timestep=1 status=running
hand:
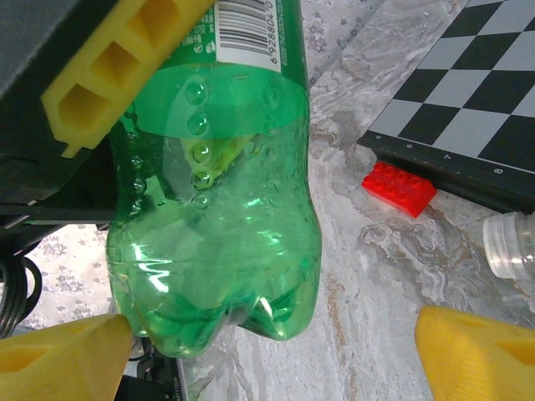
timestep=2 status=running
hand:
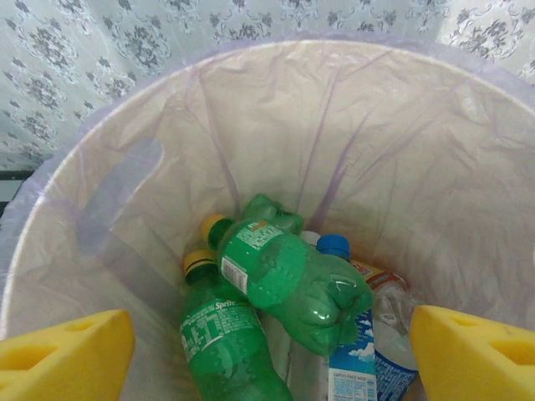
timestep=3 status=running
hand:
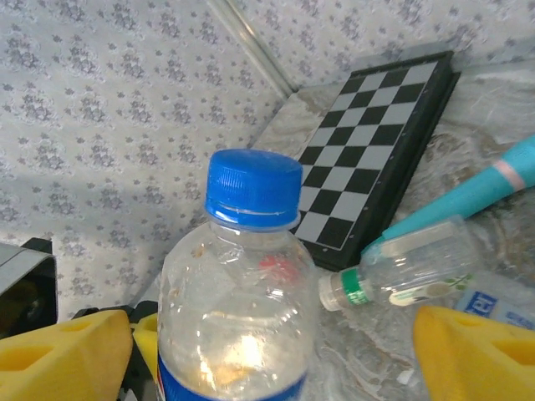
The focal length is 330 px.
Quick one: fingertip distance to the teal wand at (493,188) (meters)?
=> 0.323 meters.
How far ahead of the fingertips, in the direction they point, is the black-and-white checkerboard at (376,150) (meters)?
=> 0.358 meters.
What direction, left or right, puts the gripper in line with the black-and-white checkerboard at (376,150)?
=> Right.
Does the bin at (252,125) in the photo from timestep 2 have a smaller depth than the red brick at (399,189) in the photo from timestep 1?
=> Yes.
